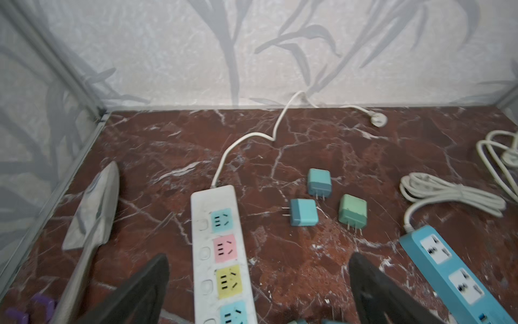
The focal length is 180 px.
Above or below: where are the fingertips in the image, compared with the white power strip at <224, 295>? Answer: above
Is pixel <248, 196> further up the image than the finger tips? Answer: yes
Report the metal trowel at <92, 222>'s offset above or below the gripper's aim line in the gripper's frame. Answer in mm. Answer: down: 145 mm
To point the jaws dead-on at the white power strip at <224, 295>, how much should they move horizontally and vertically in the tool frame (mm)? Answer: left: 47 mm; down: 182 mm
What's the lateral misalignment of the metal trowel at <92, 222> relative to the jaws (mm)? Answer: left: 290 mm
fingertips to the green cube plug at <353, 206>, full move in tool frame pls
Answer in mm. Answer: right: 174 mm; down: 130 mm; forward: 197 mm
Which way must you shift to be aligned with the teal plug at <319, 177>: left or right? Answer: right
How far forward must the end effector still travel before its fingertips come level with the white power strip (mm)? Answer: about 84 mm
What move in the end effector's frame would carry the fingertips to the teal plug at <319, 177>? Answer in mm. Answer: right: 123 mm; down: 104 mm; forward: 249 mm
